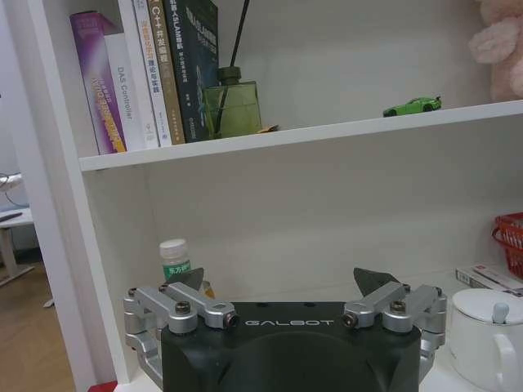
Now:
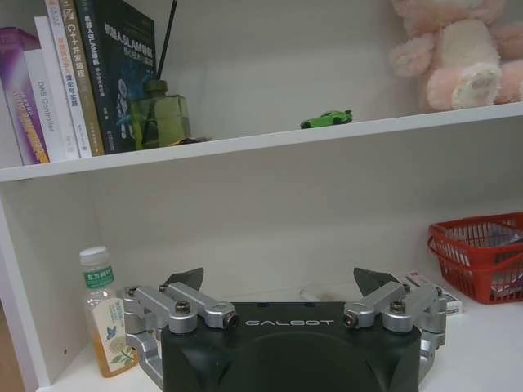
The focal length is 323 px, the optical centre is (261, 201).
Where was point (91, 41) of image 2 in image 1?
[176, 24]
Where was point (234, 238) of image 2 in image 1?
[294, 232]
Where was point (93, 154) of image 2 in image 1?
[173, 143]
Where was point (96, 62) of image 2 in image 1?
[179, 46]
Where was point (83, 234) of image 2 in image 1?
[144, 228]
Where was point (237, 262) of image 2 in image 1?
[296, 256]
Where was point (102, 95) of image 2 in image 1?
[185, 80]
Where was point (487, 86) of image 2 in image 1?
out of view
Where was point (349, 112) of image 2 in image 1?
[438, 99]
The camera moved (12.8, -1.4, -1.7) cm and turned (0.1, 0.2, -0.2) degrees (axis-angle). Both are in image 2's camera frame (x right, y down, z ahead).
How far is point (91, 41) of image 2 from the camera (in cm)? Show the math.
In image 1: (176, 24)
Lens distortion: small
Without the rotation = (176, 24) rotated by (-0.1, -0.2, 0.2) degrees = (175, 24)
Parallax in x = 175 - 91 = 84 px
Pixels from centre = 175 - 261 = -86 px
Depth = (focal length · move right - pixels from centre · move ahead) / parallax = (323 · 12.8 - (-86) · (-1.7)) / 84 = (4134.4 - 146.2) / 84 = 3988.2 / 84 = 47.5 cm
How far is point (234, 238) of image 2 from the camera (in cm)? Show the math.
In image 1: (294, 232)
Lens distortion: small
Without the rotation = (294, 232) rotated by (-0.1, -0.2, 0.2) degrees = (293, 233)
Parallax in x = 293 - 234 = 59 px
Pixels from centre = 293 - 261 = 32 px
Depth = (focal length · move right - pixels from centre · move ahead) / parallax = (323 · 12.8 - 32 · (-1.7)) / 59 = (4134.4 - (-54.4)) / 59 = 4188.8 / 59 = 71.0 cm
